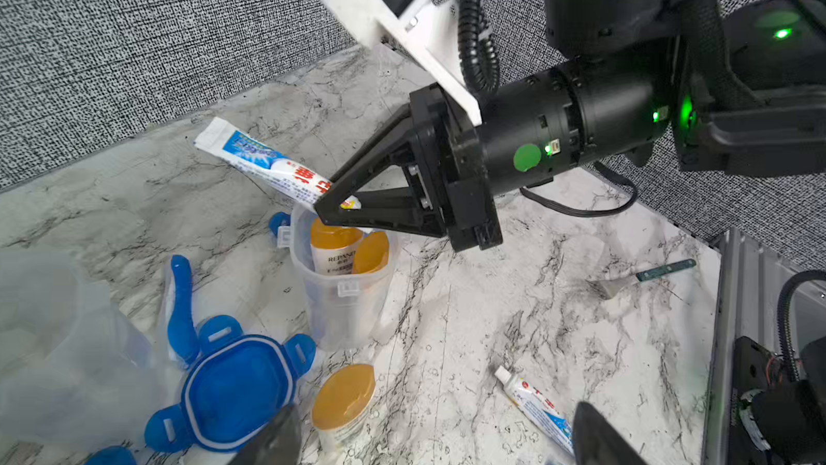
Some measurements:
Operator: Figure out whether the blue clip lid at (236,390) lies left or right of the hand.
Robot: left
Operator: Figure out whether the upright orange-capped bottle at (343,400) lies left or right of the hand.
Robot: left
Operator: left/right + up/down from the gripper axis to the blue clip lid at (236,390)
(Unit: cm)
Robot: left 16.0 and down 15.9
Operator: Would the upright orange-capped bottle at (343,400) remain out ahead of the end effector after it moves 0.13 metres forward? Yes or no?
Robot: No.
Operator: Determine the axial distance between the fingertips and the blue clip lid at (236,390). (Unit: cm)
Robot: 13.6
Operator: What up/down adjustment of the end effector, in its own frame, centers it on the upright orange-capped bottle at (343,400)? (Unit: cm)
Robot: down 8.7
